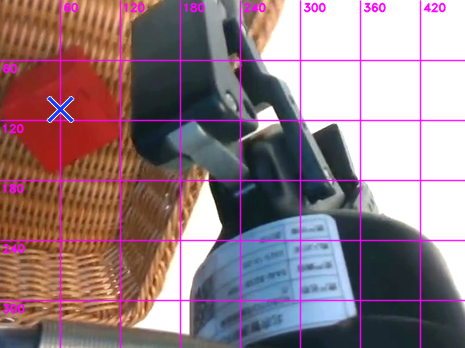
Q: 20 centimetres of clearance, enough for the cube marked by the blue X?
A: Yes.
